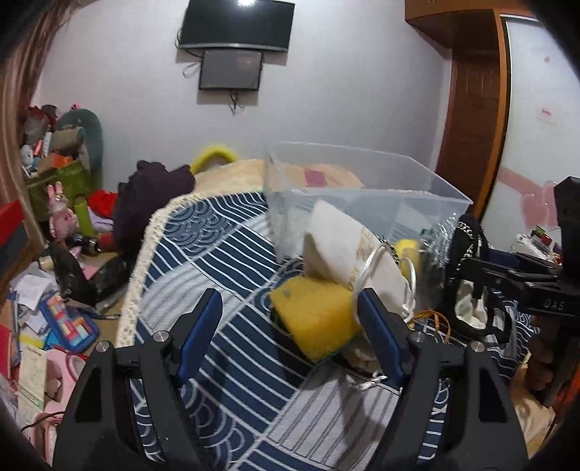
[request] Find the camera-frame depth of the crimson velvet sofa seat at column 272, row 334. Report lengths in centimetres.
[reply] This photo doesn't show any crimson velvet sofa seat.
